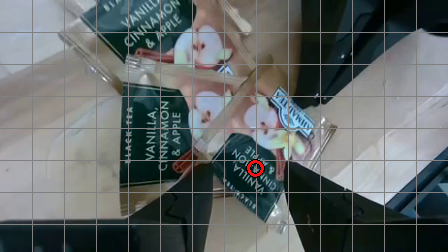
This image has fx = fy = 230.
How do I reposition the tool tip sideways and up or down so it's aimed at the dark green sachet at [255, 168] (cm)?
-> Right 0.5cm, then down 0.4cm
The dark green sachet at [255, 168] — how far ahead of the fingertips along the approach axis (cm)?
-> 0.6cm
